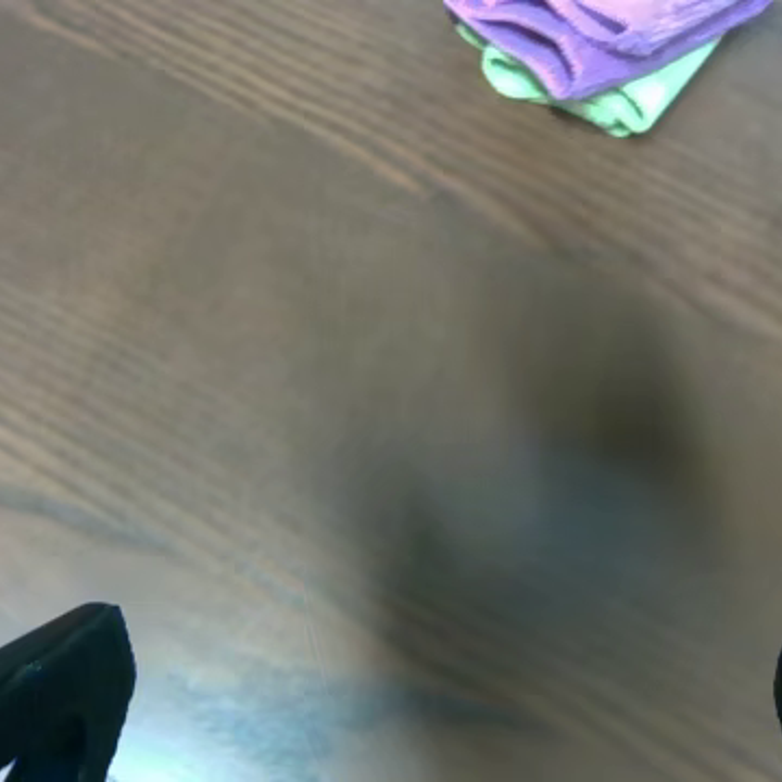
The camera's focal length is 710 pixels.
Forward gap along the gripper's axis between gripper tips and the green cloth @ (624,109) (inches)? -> The green cloth @ (624,109) is 10.7 inches ahead.
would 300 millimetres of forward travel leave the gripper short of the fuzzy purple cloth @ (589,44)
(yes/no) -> No.
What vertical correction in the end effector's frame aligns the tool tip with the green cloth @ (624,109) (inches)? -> In the gripper's own frame, the vertical correction needed to align with the green cloth @ (624,109) is 1.8 inches up.
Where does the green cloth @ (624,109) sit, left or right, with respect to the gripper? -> Right, as far as I can tell.
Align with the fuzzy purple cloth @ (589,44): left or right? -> It's right for the fuzzy purple cloth @ (589,44).
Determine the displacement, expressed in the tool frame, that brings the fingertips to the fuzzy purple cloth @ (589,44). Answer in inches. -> Move 2.3 inches right, 2.9 inches up and 9.8 inches forward.
